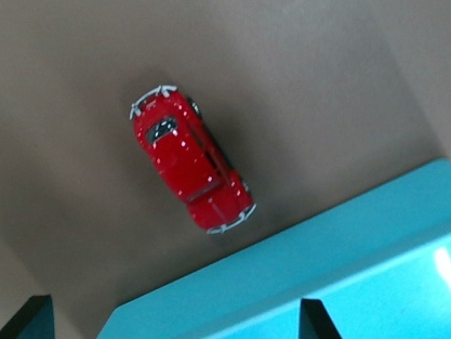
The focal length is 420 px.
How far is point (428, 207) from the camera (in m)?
0.245
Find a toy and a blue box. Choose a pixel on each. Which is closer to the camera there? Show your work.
Toy: pixel (187, 157), depth ≈ 27.8 cm
Blue box: pixel (427, 268), depth ≈ 32.8 cm
Comparison: 27.8 < 32.8
Closer: toy
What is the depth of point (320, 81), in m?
0.293
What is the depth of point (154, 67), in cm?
29.8
